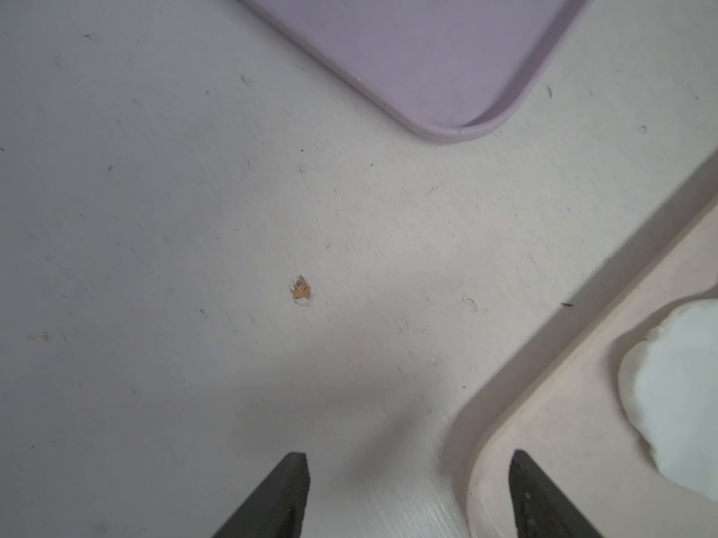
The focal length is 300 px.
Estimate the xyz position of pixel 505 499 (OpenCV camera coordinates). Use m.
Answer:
(0.062, 0.092, 0.123)

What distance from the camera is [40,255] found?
0.142 m

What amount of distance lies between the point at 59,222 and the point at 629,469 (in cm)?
27.0

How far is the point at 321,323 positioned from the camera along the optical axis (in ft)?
0.435

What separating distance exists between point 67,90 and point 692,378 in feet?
0.986

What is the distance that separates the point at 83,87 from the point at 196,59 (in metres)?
0.053

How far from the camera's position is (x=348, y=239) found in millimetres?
134

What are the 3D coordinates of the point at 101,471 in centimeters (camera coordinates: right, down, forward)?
(-11.0, 8.2, 13.3)

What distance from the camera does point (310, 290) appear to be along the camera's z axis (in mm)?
134

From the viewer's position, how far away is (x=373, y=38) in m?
0.138

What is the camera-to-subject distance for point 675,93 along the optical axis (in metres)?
0.133

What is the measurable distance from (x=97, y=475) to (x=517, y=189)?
0.217 metres

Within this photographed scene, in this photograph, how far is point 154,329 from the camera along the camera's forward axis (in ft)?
0.448

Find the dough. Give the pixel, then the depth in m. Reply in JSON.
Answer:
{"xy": [689, 396], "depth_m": 0.118}

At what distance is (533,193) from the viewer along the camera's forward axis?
0.132 metres

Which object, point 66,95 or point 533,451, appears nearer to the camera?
point 533,451

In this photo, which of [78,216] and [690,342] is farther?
[78,216]

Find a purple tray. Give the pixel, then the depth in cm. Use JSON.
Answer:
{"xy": [424, 55], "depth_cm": 13.7}
